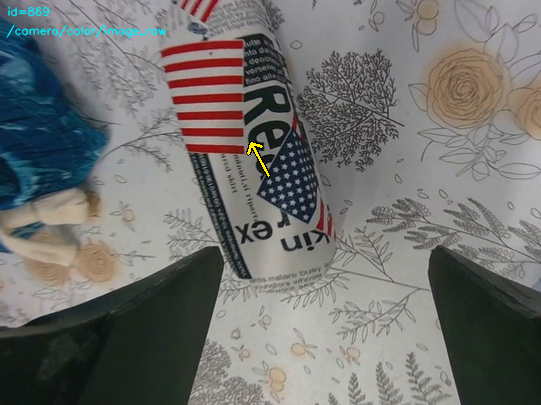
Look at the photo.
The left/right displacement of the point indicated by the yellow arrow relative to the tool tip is 3.3 centimeters left.
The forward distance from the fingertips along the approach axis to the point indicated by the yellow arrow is 4.8 centimeters.
